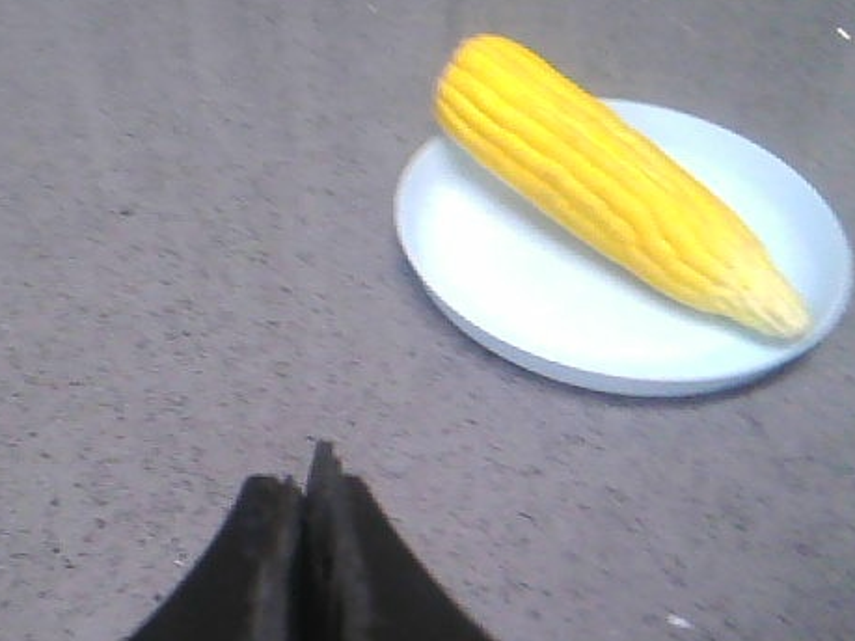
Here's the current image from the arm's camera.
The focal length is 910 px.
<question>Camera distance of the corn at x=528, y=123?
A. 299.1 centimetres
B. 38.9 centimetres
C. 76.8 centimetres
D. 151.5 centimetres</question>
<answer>B</answer>
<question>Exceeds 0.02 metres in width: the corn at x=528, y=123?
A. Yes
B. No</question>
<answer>A</answer>
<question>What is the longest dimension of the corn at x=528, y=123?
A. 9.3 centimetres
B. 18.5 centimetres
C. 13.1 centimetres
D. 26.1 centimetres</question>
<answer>B</answer>
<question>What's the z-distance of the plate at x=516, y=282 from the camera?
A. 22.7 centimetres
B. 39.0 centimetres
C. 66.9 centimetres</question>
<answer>B</answer>
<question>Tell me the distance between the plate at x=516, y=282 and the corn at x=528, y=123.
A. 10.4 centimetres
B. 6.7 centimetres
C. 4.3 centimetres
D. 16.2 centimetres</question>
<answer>B</answer>
